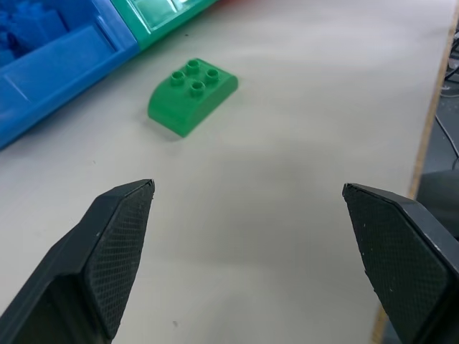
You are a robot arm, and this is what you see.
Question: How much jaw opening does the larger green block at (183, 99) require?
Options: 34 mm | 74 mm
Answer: 34 mm

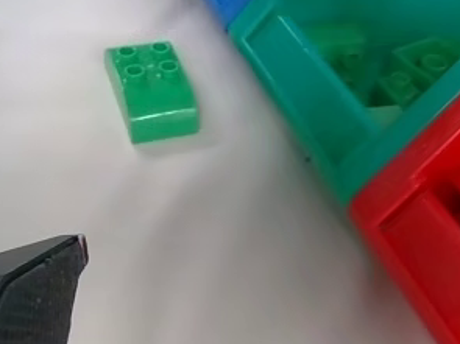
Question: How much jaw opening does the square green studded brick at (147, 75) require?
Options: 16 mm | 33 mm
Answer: 33 mm

